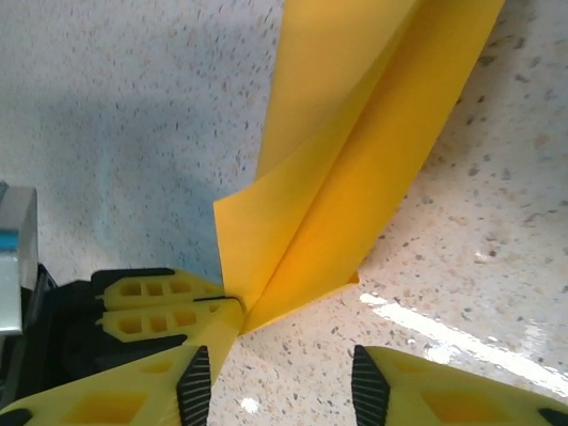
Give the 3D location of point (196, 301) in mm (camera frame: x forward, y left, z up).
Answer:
(196, 41, -42)

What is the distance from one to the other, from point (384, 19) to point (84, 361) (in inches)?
6.75

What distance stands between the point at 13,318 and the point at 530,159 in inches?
6.80

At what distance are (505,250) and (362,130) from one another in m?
0.06

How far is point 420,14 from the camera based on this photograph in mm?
137

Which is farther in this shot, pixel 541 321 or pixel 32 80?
pixel 32 80

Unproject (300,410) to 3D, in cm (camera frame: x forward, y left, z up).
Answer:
(20.7, -0.8, -9.8)

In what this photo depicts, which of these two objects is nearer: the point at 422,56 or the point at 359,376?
the point at 359,376

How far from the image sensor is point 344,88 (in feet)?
0.54

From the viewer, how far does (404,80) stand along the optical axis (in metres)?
0.14

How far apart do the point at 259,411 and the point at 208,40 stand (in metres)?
0.20

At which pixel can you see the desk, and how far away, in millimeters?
(529, 217), 129 millimeters

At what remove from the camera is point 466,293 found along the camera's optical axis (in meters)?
0.14

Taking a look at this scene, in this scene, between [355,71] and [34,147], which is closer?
[355,71]

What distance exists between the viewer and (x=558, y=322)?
0.13 metres

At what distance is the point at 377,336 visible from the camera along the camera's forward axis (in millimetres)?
171

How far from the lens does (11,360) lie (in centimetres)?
15.8

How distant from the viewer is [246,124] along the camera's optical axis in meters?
0.20
